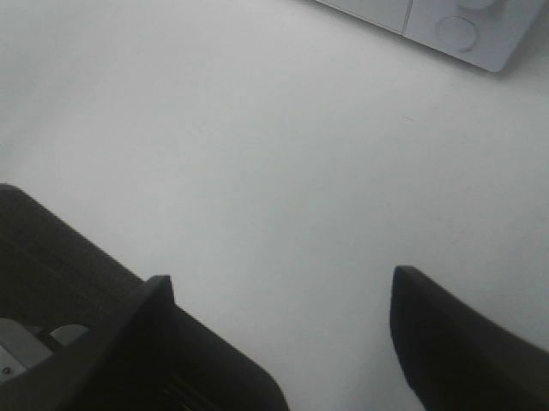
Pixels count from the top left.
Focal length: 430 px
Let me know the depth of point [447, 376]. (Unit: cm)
9.1 cm.
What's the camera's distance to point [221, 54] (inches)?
17.4 in.
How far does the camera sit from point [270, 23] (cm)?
44.9 cm.
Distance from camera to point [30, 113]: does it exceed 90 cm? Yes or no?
No.
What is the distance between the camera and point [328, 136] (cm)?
39.2 cm.
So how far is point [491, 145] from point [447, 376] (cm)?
33.0 cm.
